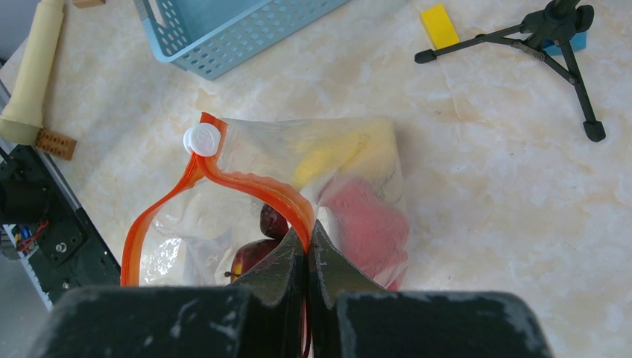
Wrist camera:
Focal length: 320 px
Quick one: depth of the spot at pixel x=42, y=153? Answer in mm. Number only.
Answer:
493
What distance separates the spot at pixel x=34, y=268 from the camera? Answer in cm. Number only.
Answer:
47.3
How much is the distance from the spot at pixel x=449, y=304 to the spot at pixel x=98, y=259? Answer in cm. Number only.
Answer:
53.7
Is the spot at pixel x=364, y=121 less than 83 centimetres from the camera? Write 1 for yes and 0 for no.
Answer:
1
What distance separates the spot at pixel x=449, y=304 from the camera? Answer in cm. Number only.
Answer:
3.3
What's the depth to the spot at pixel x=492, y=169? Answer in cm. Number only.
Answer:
34.0
